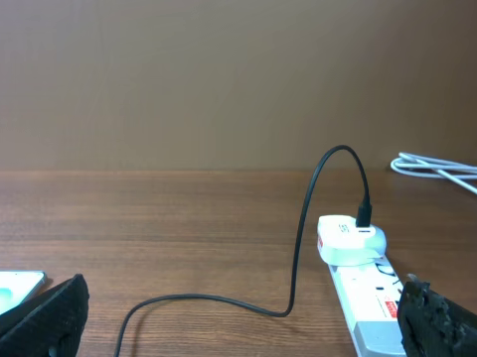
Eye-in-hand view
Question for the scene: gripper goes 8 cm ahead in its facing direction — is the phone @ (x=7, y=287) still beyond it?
yes
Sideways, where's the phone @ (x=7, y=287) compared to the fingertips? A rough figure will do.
26 cm left
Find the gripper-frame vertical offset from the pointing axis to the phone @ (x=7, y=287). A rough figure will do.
18 cm down
